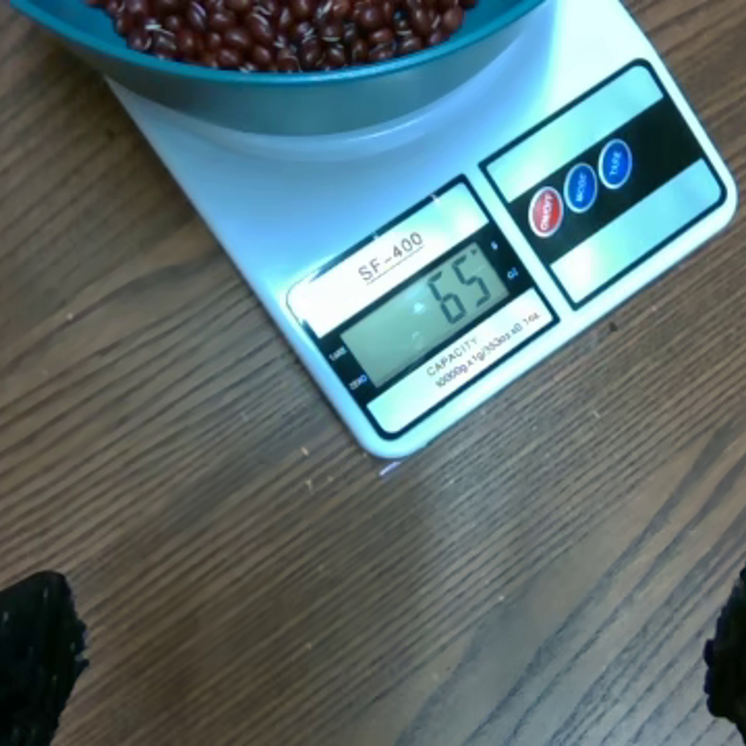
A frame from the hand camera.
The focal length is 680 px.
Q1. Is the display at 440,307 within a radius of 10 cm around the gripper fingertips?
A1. No.

